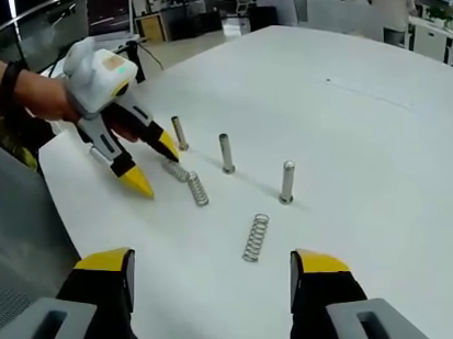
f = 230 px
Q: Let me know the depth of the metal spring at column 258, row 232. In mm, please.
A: 232 mm
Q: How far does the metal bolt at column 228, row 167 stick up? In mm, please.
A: 57 mm
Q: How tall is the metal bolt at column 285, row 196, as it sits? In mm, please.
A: 58 mm
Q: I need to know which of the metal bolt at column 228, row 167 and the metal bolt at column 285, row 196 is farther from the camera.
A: The metal bolt at column 228, row 167
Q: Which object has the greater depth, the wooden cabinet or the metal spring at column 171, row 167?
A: The wooden cabinet
